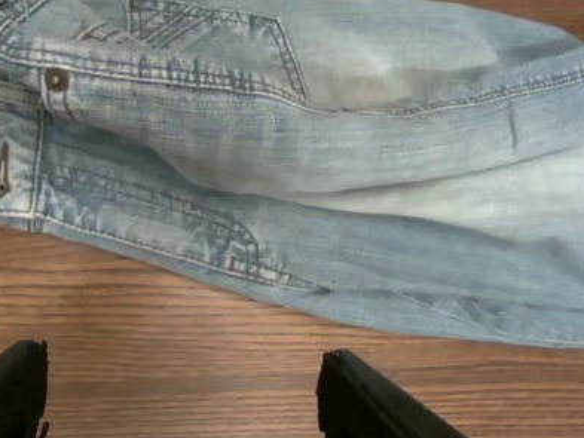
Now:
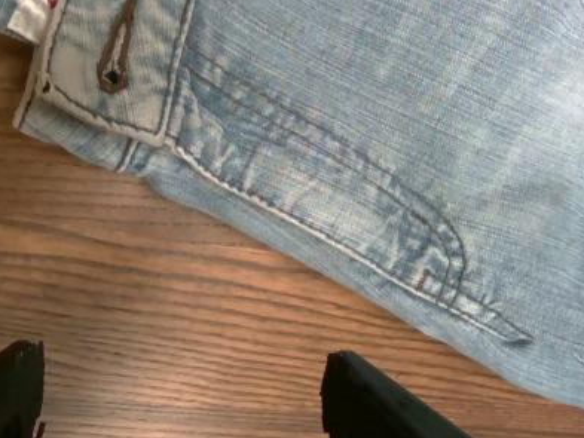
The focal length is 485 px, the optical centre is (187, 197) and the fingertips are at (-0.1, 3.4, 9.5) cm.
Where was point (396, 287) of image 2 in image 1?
[217, 272]
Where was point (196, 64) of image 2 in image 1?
[51, 169]
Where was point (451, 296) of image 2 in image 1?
[254, 270]
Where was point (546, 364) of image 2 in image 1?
[363, 304]
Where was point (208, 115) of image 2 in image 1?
[64, 194]
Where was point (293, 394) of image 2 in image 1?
[196, 362]
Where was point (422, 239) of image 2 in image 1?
[225, 238]
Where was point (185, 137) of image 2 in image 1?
[50, 210]
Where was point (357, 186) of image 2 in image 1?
[166, 214]
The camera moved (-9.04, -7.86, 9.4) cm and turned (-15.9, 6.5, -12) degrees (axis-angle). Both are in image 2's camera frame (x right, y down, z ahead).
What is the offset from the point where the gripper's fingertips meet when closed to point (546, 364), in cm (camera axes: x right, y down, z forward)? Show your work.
Match in image 1: (363, 304)
Lens distortion: small
With the camera's turn undone = (363, 304) rotated by (15.9, -6.5, 12) degrees = (288, 194)
Disparity in x = 288 - 546 = -258 px
Pixels from centre = 288 - 187 = 101 px
Depth = (focal length * move right - pixels from centre * move ahead) / disparity = (485 * (-9.04) - 101 * 9.4) / (-258) = (-4384.4 - 949.4) / (-258) = -5333.8 / (-258) = 20.7 cm
Right of the camera ~ 15.5 cm
Down from the camera ~ 7.3 cm
From the fingertips = (right, down, depth) - fingertips = (15.5, 7.3, 20.7) - (-0.1, 3.4, 9.5) = (15.6, 3.9, 11.2) cm
Between the fingers? no
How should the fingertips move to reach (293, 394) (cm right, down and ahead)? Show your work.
Match in image 1: (196, 362)
Lens distortion: small
With the camera's turn undone = (196, 362) rotated by (15.9, -6.5, 12) degrees = (123, 216)
Disparity in y = 216 - 394 = -178 px
Pixels from centre = 216 - 197 = 19 px
Depth = (focal length * move down - pixels from centre * move ahead) / disparity = (485 * (-7.86) - 19 * 9.4) / (-178) = (-3812.1 - 178.6) / (-178) = -3990.7 / (-178) = 22.4 cm
Right of the camera = (x - centre x) * depth / focal length = (293 - 187) * 22.4 / 485 = 4.9 cm
Down from the camera = (y - centre y) * depth / focal length = (394 - 197) * 22.4 / 485 = 9.1 cm
From the fingertips = (right, down, depth) - fingertips = (4.9, 9.1, 22.4) - (-0.1, 3.4, 9.5) = (5.0, 5.7, 12.9) cm
Between the fingers? no
